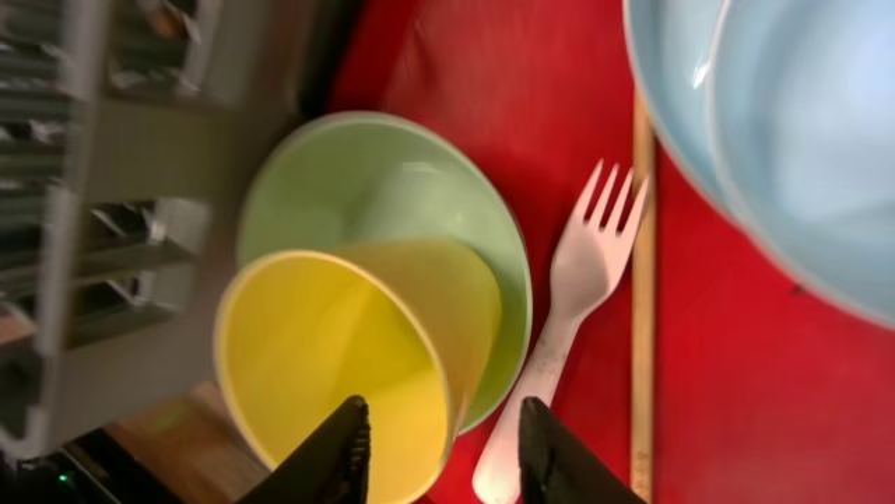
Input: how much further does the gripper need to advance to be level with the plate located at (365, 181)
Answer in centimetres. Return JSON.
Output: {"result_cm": 10.7}
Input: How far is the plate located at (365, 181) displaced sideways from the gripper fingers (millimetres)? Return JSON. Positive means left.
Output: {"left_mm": 32}
